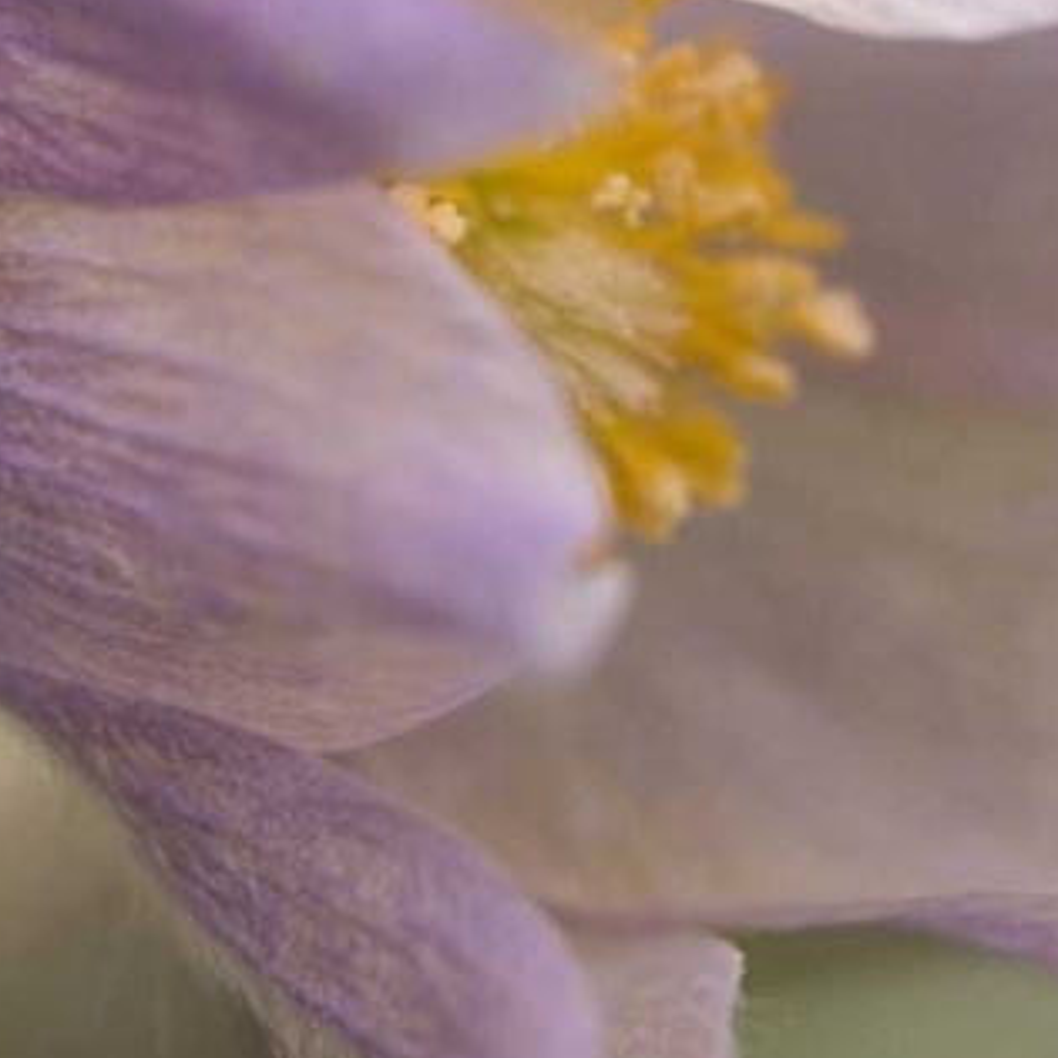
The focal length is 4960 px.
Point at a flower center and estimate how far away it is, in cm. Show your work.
Position in the image: (656, 267)
Opposite edges: (609, 38), (703, 502)
Span in pixels = sqrt((703 - 609)**2 + (502 - 38)**2) = 473 px
Real span ~ 1.1 cm
Depth = focal length * real span / span in pixels = 4960 * 1.1 / 473 = 11.5 cm
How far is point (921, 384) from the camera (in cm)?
12.0
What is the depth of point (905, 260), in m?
0.12
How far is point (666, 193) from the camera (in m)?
0.11
